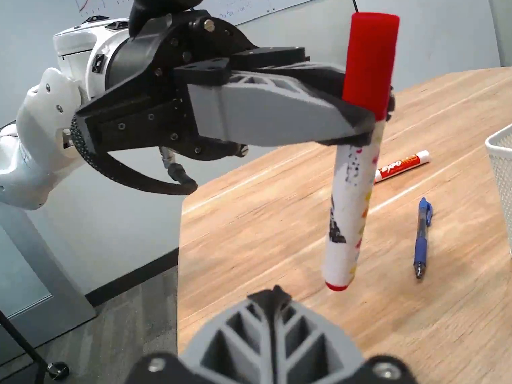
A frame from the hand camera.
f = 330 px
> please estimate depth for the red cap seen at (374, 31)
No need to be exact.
10cm.
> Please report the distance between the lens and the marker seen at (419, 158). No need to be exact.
48cm.
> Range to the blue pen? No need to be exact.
36cm.
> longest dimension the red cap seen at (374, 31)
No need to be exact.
3cm.
